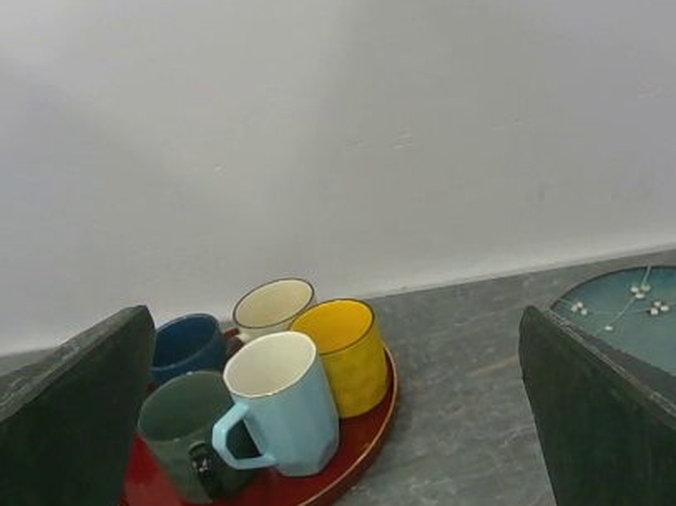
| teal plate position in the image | (636, 304) |
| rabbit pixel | not in this picture |
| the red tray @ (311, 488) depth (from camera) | 56.4 cm |
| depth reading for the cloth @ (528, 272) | not in view |
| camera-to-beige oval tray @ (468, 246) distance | beige oval tray not visible |
